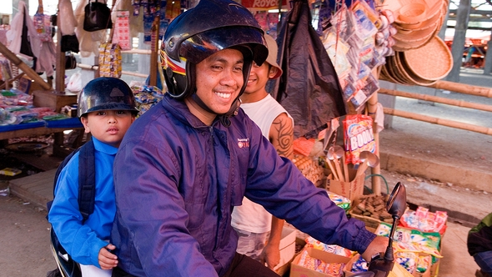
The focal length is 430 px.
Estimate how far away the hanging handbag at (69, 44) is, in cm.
657.8
